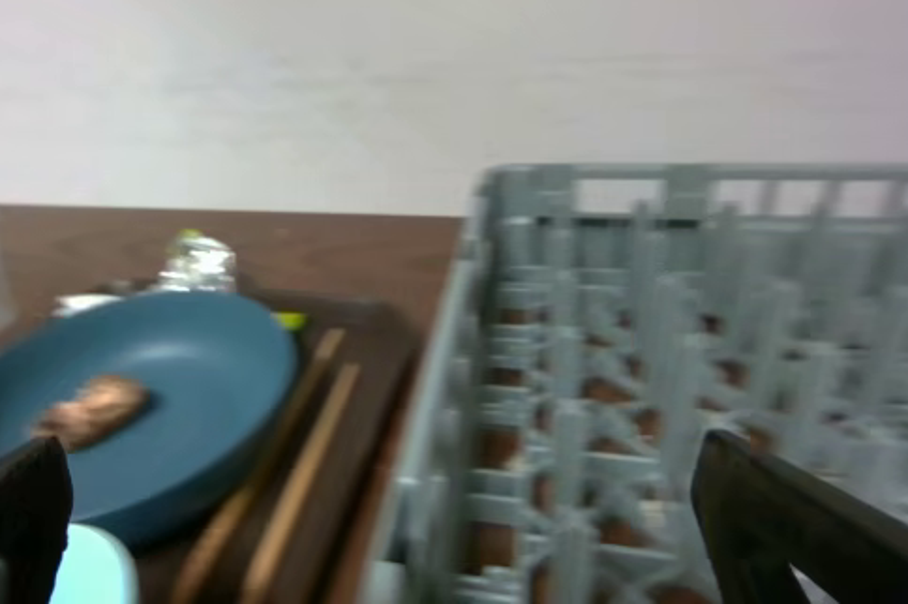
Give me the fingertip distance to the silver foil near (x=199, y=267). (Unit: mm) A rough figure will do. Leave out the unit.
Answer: 434
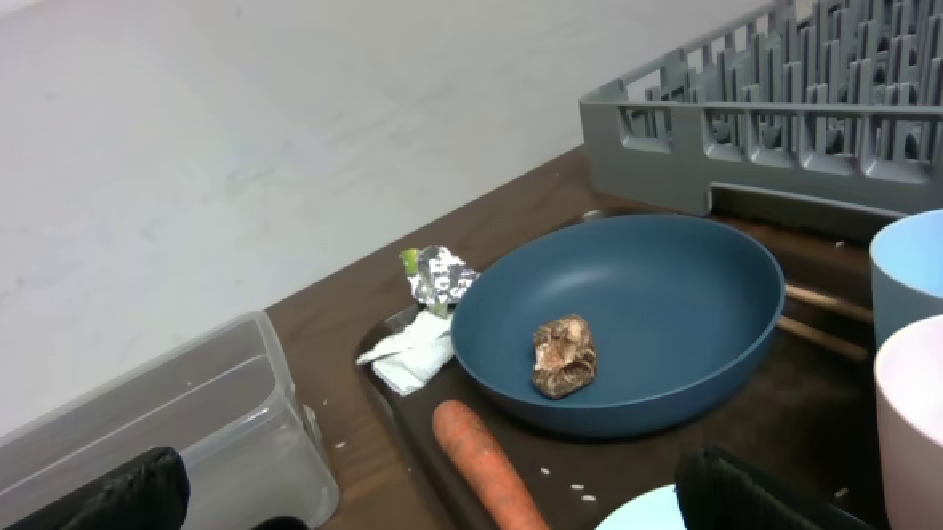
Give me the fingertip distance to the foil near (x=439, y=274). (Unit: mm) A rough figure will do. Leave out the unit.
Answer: 374
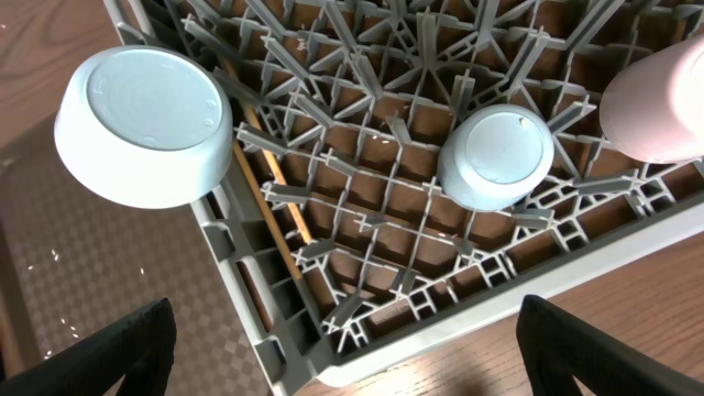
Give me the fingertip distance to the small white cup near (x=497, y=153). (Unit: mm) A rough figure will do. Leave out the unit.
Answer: 160
